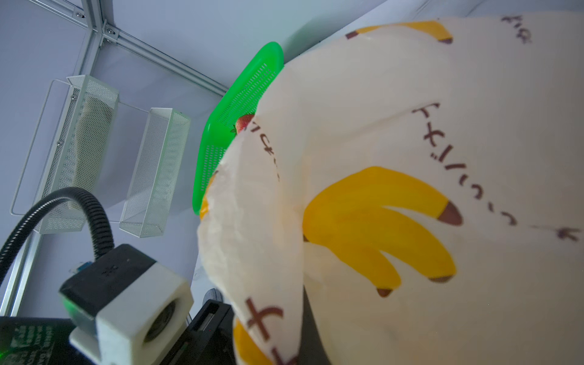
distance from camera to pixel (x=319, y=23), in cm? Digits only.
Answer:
40
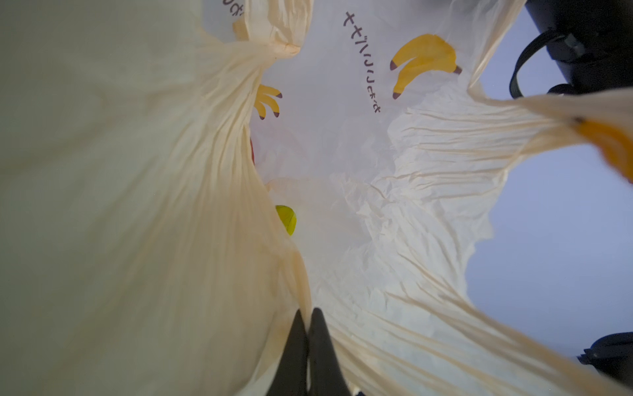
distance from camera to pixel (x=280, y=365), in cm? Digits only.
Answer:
6
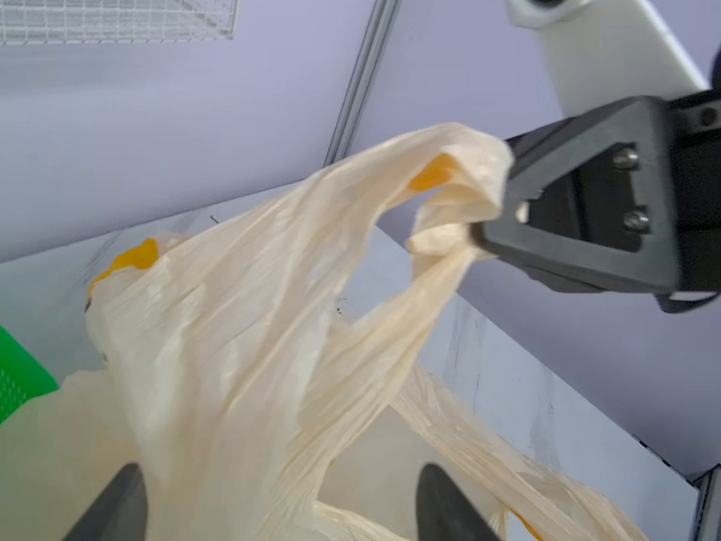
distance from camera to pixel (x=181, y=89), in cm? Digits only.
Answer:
58
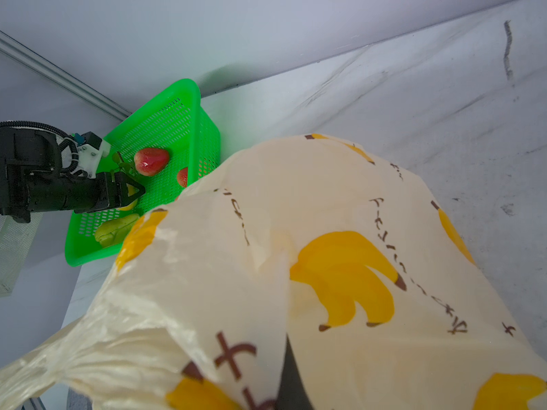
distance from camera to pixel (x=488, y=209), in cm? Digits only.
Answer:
22
